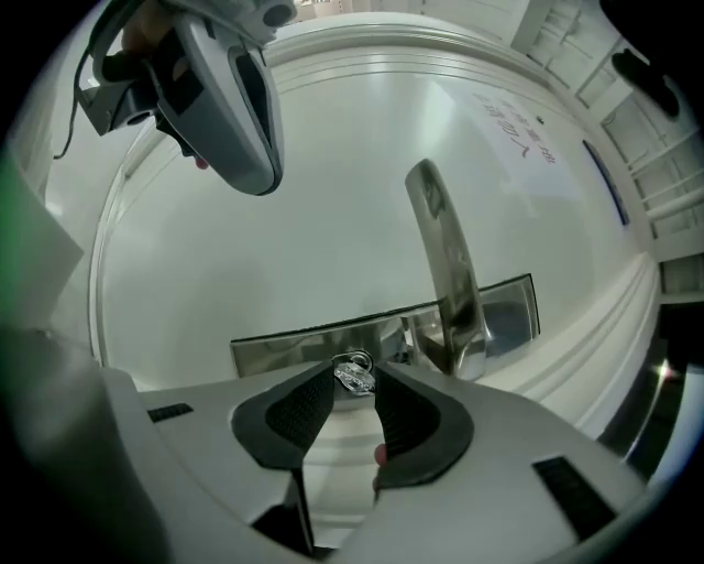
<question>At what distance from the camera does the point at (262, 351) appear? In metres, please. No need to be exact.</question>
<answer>0.14m.</answer>
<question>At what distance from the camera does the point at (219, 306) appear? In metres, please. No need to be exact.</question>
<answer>0.16m.</answer>
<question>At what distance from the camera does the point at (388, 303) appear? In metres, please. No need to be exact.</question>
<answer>0.14m.</answer>
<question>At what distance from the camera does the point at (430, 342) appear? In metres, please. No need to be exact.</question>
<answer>0.11m.</answer>
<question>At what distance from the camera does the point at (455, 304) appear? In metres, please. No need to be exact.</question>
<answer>0.08m.</answer>
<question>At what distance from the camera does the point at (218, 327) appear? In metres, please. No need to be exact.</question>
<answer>0.15m.</answer>
